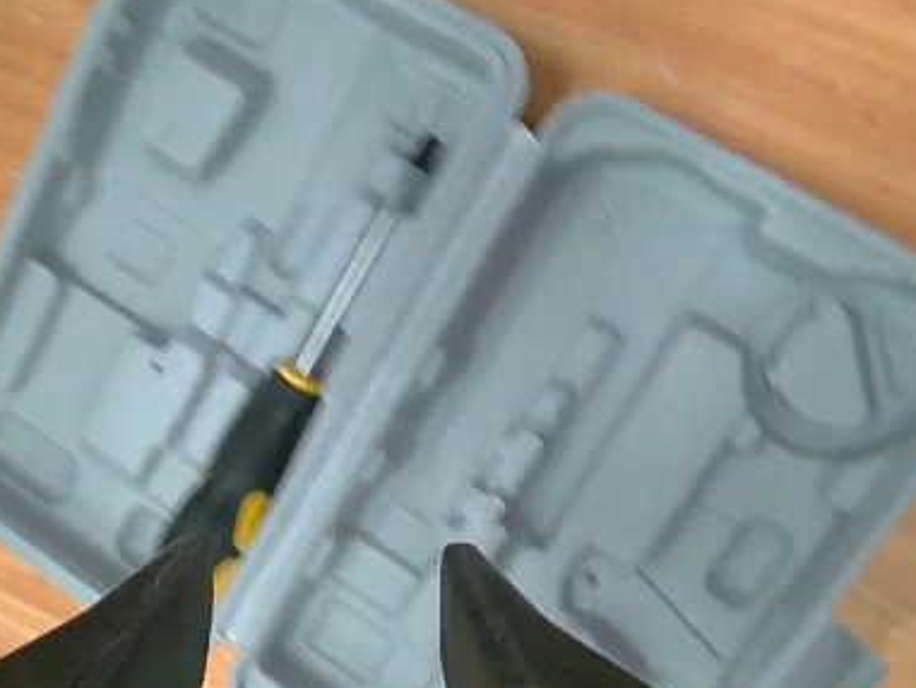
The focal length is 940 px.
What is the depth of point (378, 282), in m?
0.254
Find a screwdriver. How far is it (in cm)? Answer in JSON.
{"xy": [222, 511], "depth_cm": 26.6}
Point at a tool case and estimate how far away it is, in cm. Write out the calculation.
Position in the image: (635, 371)
Edges: (12, 203), (880, 666)
Size in the image = √((880 − 12)² + (666 − 203)²) = 984 px
True size ≈ 26.2 cm
Distance = focal length × true size ÷ size in the image = 940 × 26.2 ÷ 984 = 25.0 cm
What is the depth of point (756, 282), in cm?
23.8
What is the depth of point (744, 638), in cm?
24.6
